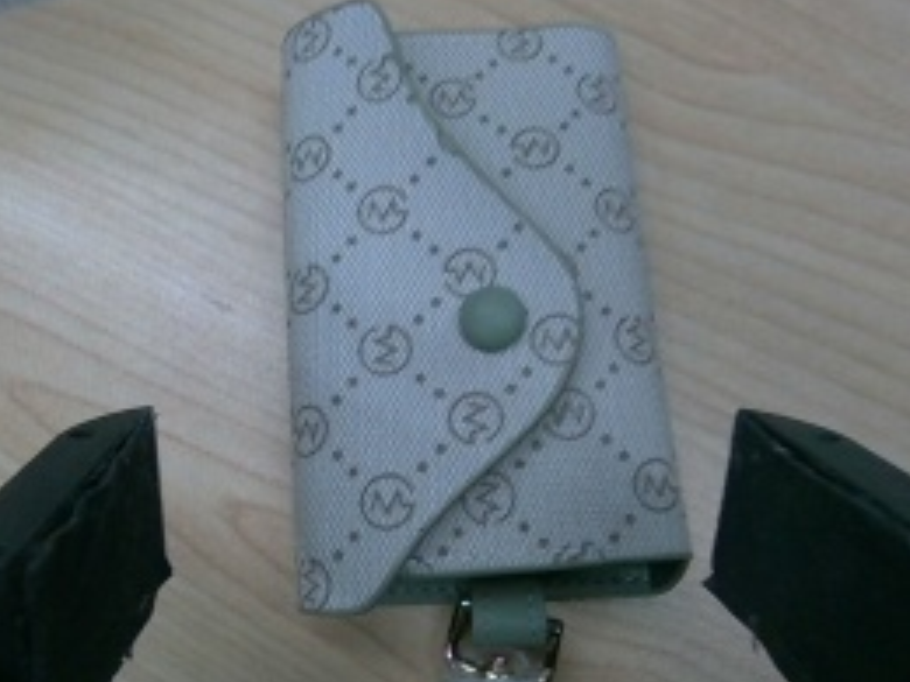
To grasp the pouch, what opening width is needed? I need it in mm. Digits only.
60
